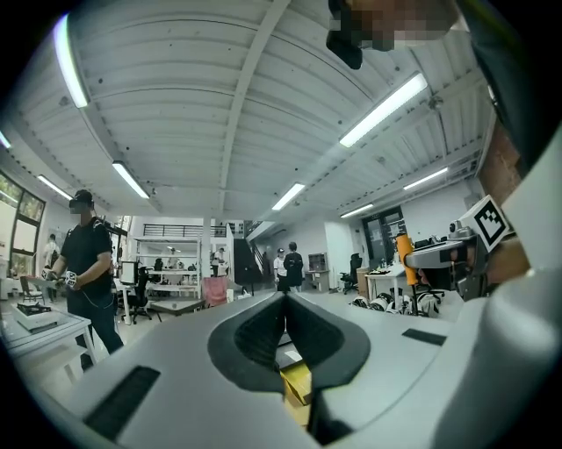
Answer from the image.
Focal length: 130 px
(1) Tell me if the spot at (306, 211) is nearer to the camera than 2 metres. Return JSON.
Solution: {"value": false}
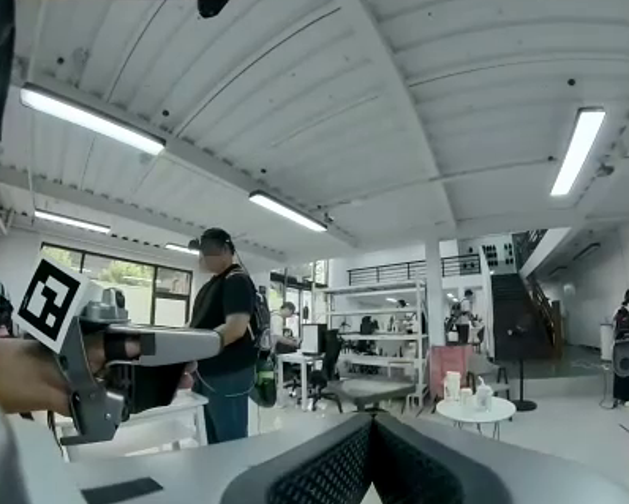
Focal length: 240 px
(2) Tell me if the spot at (206, 133) is nearer to the camera than 1 metre. Return JSON.
Solution: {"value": false}
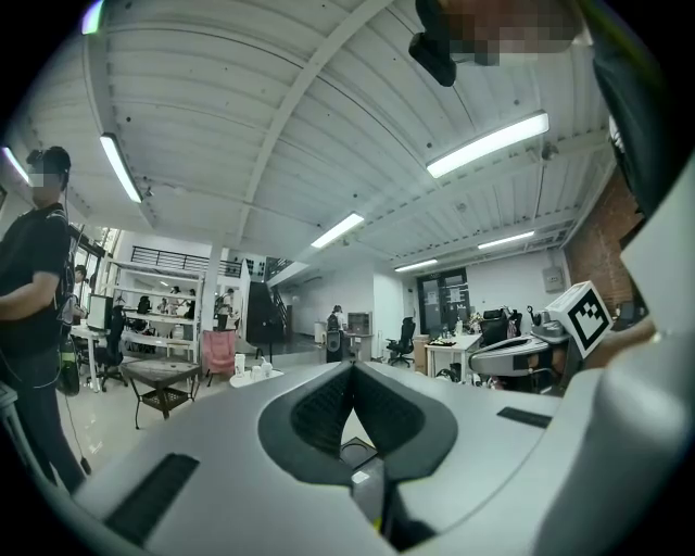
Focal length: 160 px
(3) Tell me if the spot at (256, 341) is nearer to the camera than 7.2 metres. Return JSON.
Solution: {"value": true}
